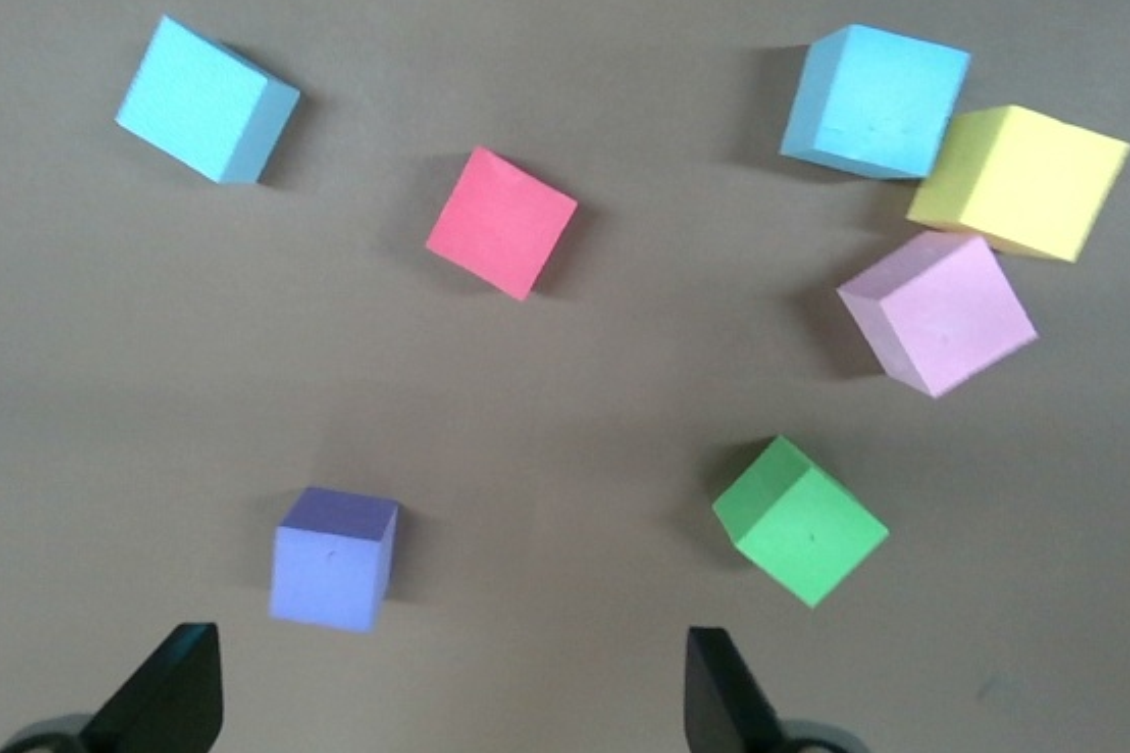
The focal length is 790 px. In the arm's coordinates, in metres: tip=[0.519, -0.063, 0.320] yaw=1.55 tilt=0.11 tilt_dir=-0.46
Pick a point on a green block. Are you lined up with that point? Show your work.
Green block: pixel (788, 515)
Going straight down, the gripper lands at: (510, 374)
Offset right in the picture ≈ 0.154 m
Offset up in the picture ≈ -0.070 m
Picture right, in the arm's axes = (cos(yaw), sin(yaw)) = (cos(1.55), sin(1.55)) = (0.021, 1.000)
Picture up, in the arm's axes = (-sin(yaw), cos(yaw)) = (-1.000, 0.021)
Move = offset right · picture right + offset up · picture up = 0.154 · (0.021, 1.000) + (-0.070) · (-1.000, 0.021) = (0.073, 0.153) m
New position = tip + move = (0.519, -0.063) + (0.073, 0.153) = (0.592, 0.090) m
Distance to move = √(0.073² + 0.153²) = 0.170 m
Lined up (within 0.02 m)? 0.170 ≥ 0.02, so no
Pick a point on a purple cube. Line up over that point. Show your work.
Purple cube: pixel (335, 535)
Going straight down, the gripper lands at: (510, 374)
Offset right in the picture ≈ -0.099 m
Offset up in the picture ≈ -0.083 m
Picture right, in the arm's axes = (cos(yaw), sin(yaw)) = (cos(1.55), sin(1.55)) = (0.021, 1.000)
Picture up, in the arm's axes = (-sin(yaw), cos(yaw)) = (-1.000, 0.021)
Move = offset right · picture right + offset up · picture up = -0.099 · (0.021, 1.000) + (-0.083) · (-1.000, 0.021) = (0.081, -0.101) m
New position = tip + move = (0.519, -0.063) + (0.081, -0.101) = (0.600, -0.164) m
Distance to move = √(0.081² + (-0.101)²) = 0.129 m
Lined up already (within 0.02 m)? 0.129 ≥ 0.02, so no
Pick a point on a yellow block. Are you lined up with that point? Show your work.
Yellow block: pixel (1018, 178)
Going straight down, the gripper lands at: (510, 374)
Offset right in the picture ≈ 0.257 m
Offset up in the picture ≈ 0.109 m
Picture right, in the arm's axes = (cos(yaw), sin(yaw)) = (cos(1.55), sin(1.55)) = (0.021, 1.000)
Picture up, in the arm's axes = (-sin(yaw), cos(yaw)) = (-1.000, 0.021)
Move = offset right · picture right + offset up · picture up = 0.257 · (0.021, 1.000) + 0.109 · (-1.000, 0.021) = (-0.104, 0.259) m
New position = tip + move = (0.519, -0.063) + (-0.104, 0.259) = (0.415, 0.196) m
Distance to move = √((-0.104)² + 0.259²) = 0.279 m
Lined up (within 0.02 m)? 0.279 ≥ 0.02, so no
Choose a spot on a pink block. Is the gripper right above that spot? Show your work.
Pink block: pixel (502, 221)
Going straight down, the gripper lands at: (510, 374)
Offset right in the picture ≈ 0.000 m
Offset up in the picture ≈ 0.092 m
Picture right, in the arm's axes = (cos(yaw), sin(yaw)) = (cos(1.55), sin(1.55)) = (0.021, 1.000)
Picture up, in the arm's axes = (-sin(yaw), cos(yaw)) = (-1.000, 0.021)
Move = offset right · picture right + offset up · picture up = 0.000 · (0.021, 1.000) + 0.092 · (-1.000, 0.021) = (-0.092, 0.002) m
New position = tip + move = (0.519, -0.063) + (-0.092, 0.002) = (0.427, -0.061) m
Distance to move = √((-0.092)² + 0.002²) = 0.092 m
Lined up (within 0.02 m)? 0.092 ≥ 0.02, so no
